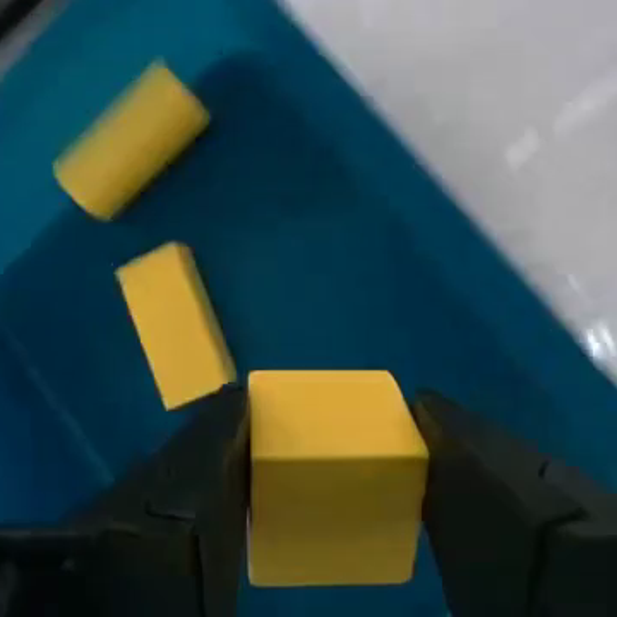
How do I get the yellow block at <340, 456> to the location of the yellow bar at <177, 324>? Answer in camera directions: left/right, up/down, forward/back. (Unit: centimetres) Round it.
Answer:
Left by 5 cm; up by 2 cm; forward by 15 cm
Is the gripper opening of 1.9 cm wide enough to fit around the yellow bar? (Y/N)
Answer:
N
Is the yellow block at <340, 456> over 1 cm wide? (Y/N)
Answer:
Y
